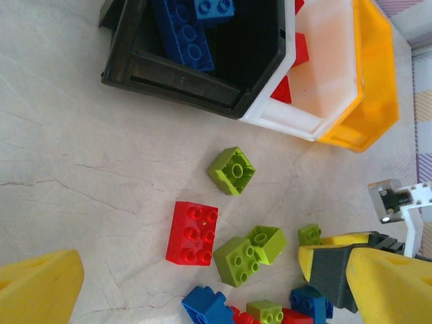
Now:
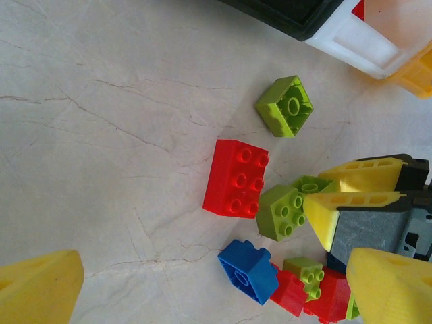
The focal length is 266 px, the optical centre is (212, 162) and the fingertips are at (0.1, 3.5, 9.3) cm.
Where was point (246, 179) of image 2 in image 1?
[198, 232]
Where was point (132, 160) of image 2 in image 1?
[104, 223]
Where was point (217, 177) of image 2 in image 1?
[175, 233]
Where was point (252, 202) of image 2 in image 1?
[205, 251]
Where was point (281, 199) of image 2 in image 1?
[236, 249]
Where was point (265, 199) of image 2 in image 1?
[222, 250]
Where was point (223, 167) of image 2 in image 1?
[180, 224]
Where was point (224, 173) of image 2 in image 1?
[180, 229]
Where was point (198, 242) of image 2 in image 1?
[163, 290]
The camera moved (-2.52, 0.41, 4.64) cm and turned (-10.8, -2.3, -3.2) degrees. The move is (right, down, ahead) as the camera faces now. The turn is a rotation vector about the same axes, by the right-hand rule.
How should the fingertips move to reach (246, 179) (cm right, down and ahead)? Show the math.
In image 1: (198, 232)
Lens distortion: small
With the camera's turn undone = (198, 232) rotated by (10.8, 2.3, 3.2) degrees = (207, 180)
Parallax in x = 207 − 246 = -39 px
Pixels from centre = 207 − 212 = -5 px
Depth = (focal length × move right − pixels from centre × move ahead) ÷ parallax = (266 × (-2.52) − (-5) × 4.64) ÷ (-39) = (-670.32 − (-23.2)) ÷ (-39) = -647.12 ÷ (-39) = 16.6 cm
Right of the camera = (x − centre x) × depth ÷ focal length = (246 − 212) × 16.6 ÷ 266 = 2.1 cm
Down from the camera = (y − centre y) × depth ÷ focal length = (179 − 162) × 16.6 ÷ 266 = 1.1 cm
From the fingertips = (right, down, depth) − fingertips = (2.1, 1.1, 16.6) − (0.1, 3.5, 9.3) = (2.0, -2.4, 7.3) cm
Between the fingers? no
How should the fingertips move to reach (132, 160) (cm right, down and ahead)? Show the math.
In image 1: (104, 223)
Lens distortion: small
With the camera's turn undone = (104, 223) rotated by (10.8, 2.3, 3.2) degrees = (117, 166)
Parallax in x = 117 − 132 = -15 px
Pixels from centre = 117 − 212 = -95 px
Depth = (focal length × move right − pixels from centre × move ahead) ÷ parallax = (266 × (-2.52) − (-95) × 4.64) ÷ (-15) = (-670.32 − (-440.8)) ÷ (-15) = -229.52 ÷ (-15) = 15.3 cm
Right of the camera = (x − centre x) × depth ÷ focal length = (132 − 212) × 15.3 ÷ 266 = -4.6 cm
Down from the camera = (y − centre y) × depth ÷ focal length = (160 − 162) × 15.3 ÷ 266 = -0.1 cm
From the fingertips = (right, down, depth) − fingertips = (-4.6, -0.1, 15.3) − (0.1, 3.5, 9.3) = (-4.7, -3.6, 6.0) cm
Between the fingers? no
